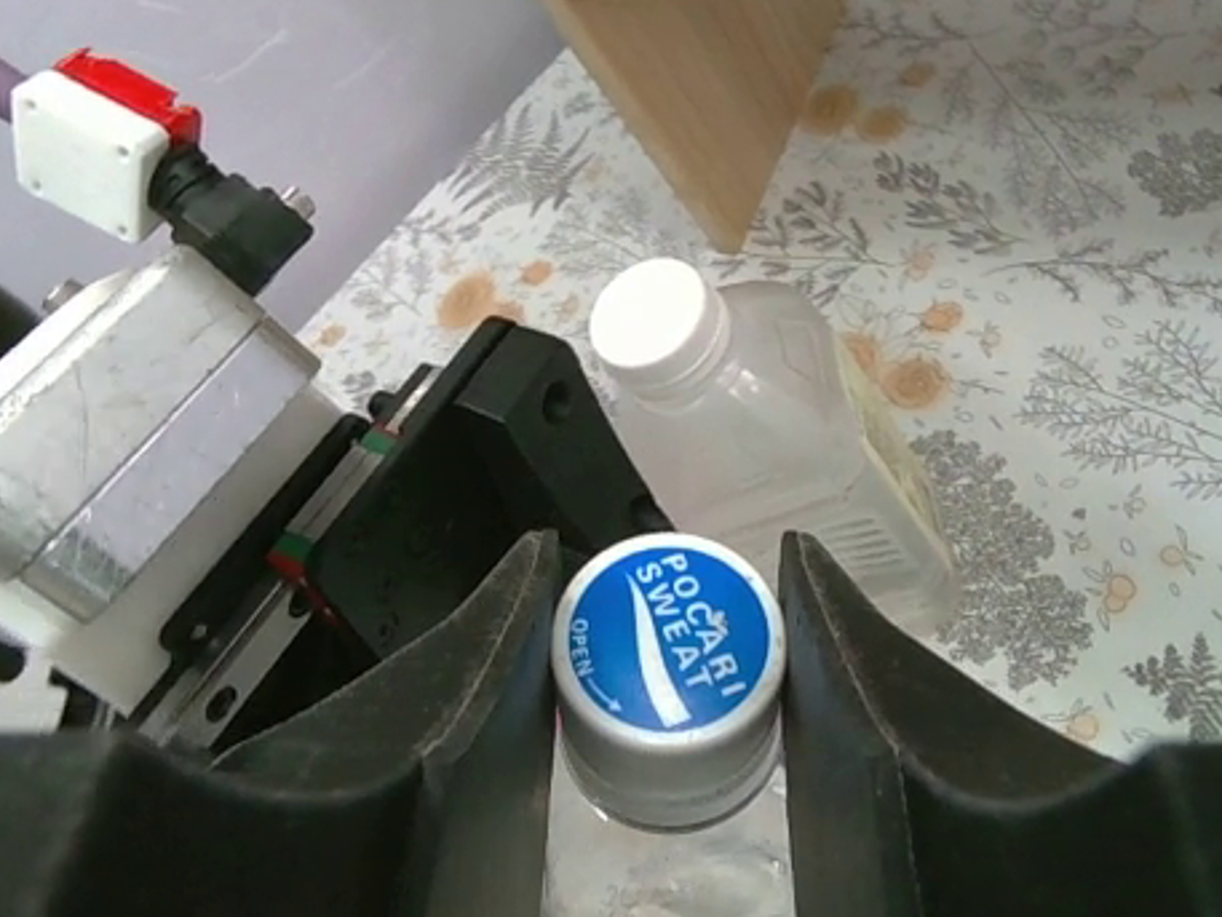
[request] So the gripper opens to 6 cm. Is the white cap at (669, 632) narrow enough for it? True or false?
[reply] true
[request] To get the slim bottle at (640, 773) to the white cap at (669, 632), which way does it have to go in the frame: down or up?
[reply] up
